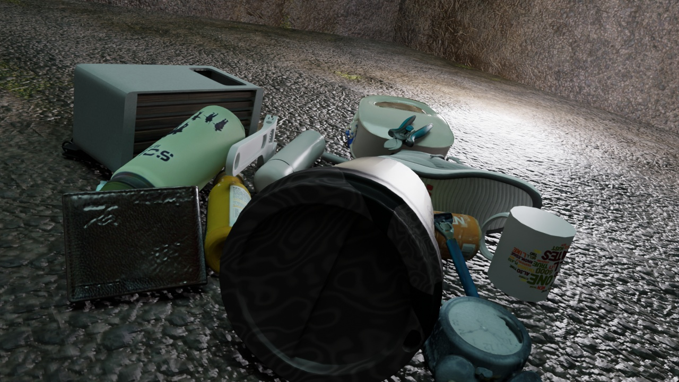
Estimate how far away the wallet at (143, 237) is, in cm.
44.8
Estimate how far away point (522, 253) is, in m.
0.556
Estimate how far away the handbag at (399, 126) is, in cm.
94.2
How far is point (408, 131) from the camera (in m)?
0.824
